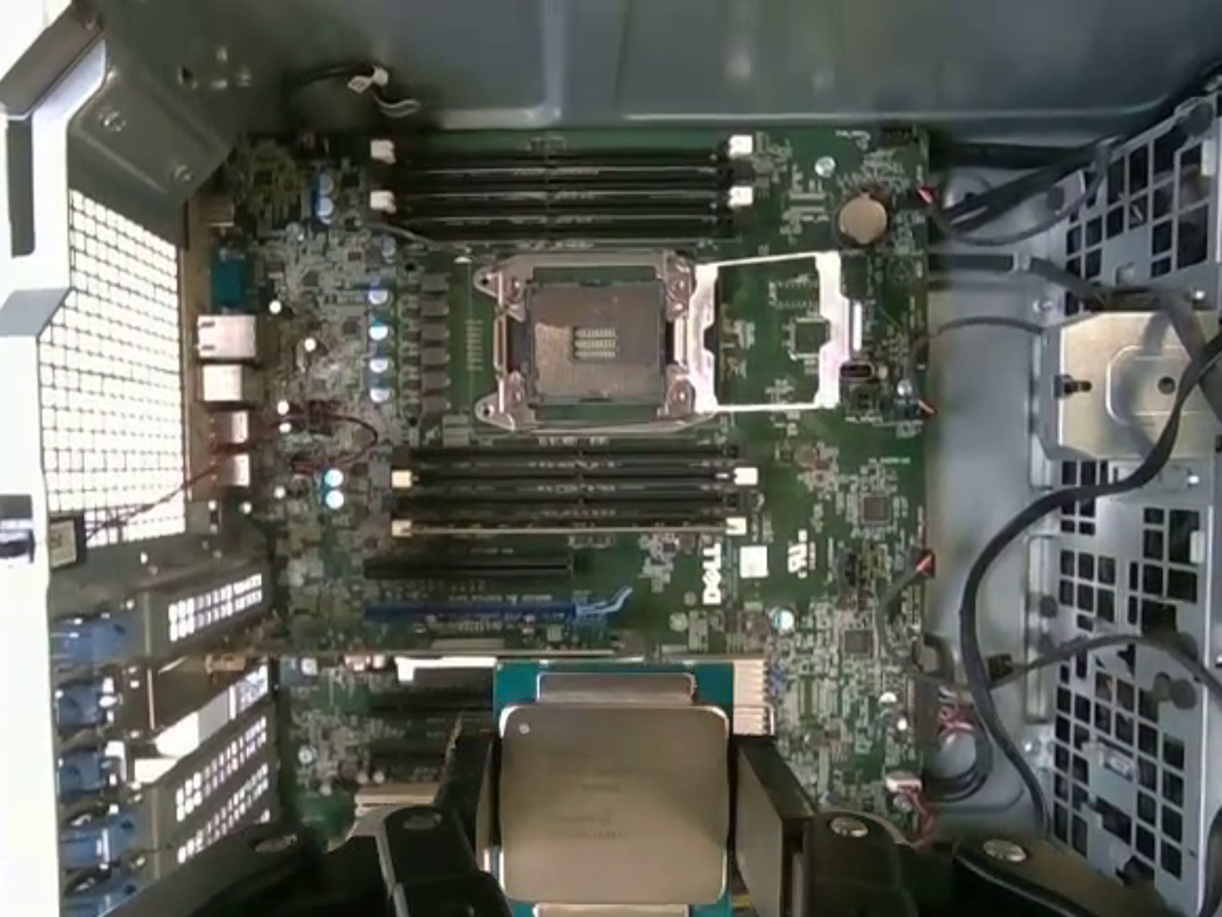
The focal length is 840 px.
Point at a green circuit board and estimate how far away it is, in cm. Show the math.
Pixel: (460, 378)
Edge pixels: (264, 470), (923, 470)
Size in the image = 923 − 264 = 659 px
Actual size ≈ 28.7 cm
Distance from the camera = focal length × actual size ÷ size in the image = 840 × 28.7 ÷ 659 = 36.6 cm
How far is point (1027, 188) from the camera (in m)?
0.367
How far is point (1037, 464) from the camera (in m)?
0.376
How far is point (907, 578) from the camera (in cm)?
35.6
